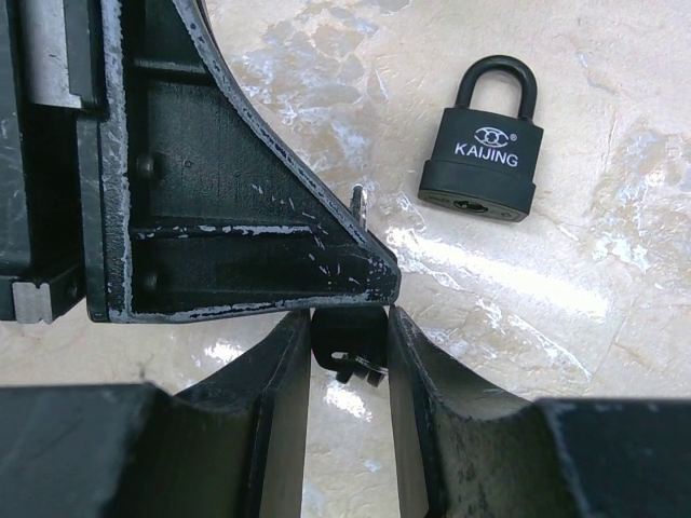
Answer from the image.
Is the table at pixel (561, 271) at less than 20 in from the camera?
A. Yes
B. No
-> A
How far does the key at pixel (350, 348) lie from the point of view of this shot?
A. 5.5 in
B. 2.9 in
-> A
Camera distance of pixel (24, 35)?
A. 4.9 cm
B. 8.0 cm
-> B
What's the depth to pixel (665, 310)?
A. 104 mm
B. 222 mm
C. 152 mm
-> B
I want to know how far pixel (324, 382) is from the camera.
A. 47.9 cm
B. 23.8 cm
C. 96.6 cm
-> B
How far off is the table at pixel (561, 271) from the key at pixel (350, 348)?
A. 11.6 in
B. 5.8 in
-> B
